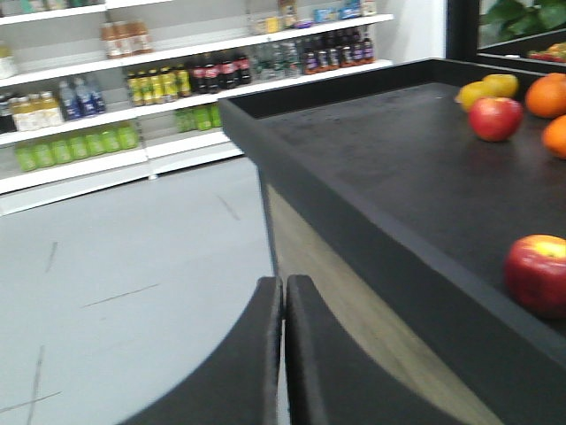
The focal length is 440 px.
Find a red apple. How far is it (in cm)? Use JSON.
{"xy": [493, 117], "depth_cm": 86.2}
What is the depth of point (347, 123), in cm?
111.5
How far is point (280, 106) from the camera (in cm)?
125.5
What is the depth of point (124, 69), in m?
2.817
